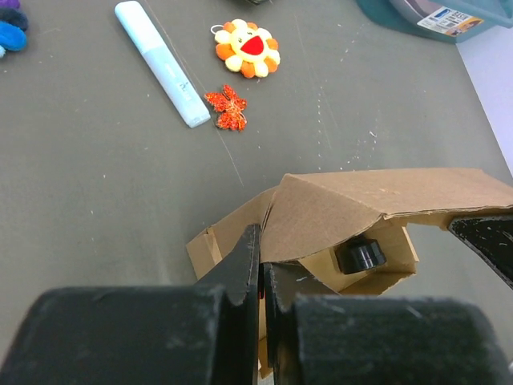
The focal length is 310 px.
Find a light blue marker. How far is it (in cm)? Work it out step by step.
Position in the image: (131, 14)
Opposite edges: (151, 69), (172, 55)
Size in pixels = √((172 − 151)² + (69 − 55)²) = 25 px
Actual size ≈ 2.1 cm
Depth = focal length × actual size / size in pixels = 310 × 2.1 / 25 = 26.0 cm
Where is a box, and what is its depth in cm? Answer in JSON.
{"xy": [307, 216], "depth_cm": 10.6}
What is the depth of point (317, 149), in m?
0.34
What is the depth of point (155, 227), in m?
0.23
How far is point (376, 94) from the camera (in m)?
0.42
